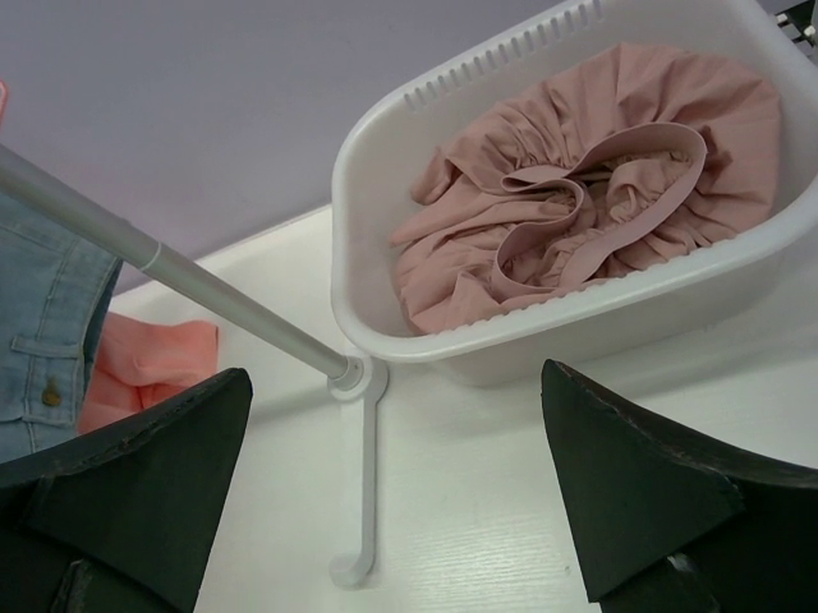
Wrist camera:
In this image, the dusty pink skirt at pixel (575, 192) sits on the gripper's right.
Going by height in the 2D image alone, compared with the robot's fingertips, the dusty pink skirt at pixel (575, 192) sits higher.
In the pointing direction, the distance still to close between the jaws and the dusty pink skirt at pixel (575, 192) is 9.0 in.
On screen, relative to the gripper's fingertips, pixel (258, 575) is lower.
